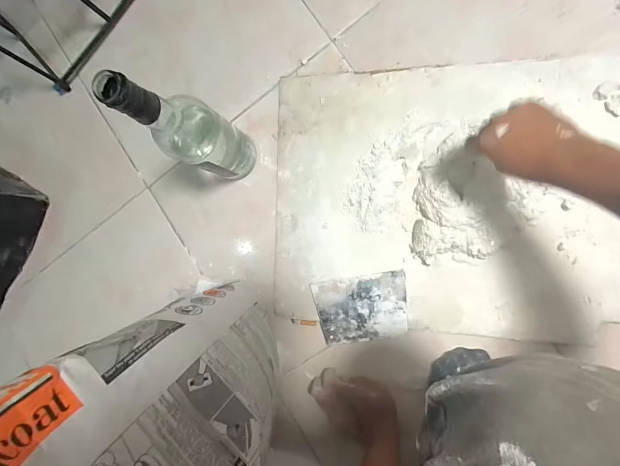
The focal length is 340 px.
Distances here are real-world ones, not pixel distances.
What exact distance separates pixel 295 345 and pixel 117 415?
0.313 metres

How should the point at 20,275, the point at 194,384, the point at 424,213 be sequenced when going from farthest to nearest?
the point at 20,275 > the point at 424,213 > the point at 194,384

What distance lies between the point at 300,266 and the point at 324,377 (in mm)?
173

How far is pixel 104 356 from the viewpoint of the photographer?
288mm

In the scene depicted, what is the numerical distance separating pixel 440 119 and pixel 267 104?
10.65 inches

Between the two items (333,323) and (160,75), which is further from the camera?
(160,75)

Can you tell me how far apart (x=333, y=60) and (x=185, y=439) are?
0.535 m

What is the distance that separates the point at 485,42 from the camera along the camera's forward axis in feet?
1.628

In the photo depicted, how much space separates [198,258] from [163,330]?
0.817 ft

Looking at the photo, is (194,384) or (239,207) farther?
(239,207)

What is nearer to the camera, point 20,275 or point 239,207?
point 239,207

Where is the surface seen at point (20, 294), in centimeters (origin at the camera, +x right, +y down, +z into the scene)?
(-54.7, 11.6, 64.1)

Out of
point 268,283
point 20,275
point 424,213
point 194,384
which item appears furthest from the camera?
point 20,275

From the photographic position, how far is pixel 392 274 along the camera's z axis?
513 mm

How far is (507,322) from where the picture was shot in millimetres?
481

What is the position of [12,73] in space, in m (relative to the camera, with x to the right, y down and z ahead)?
(-0.565, -0.302, 0.644)

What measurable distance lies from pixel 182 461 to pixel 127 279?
378 mm

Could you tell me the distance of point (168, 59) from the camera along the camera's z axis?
59.1cm

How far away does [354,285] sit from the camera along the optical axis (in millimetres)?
524

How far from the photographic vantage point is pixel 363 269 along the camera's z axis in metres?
0.523

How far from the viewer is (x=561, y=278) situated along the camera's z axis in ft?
1.541

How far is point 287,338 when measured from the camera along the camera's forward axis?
1.827 feet

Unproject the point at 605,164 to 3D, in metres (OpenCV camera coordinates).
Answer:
(0.253, -0.058, 0.290)
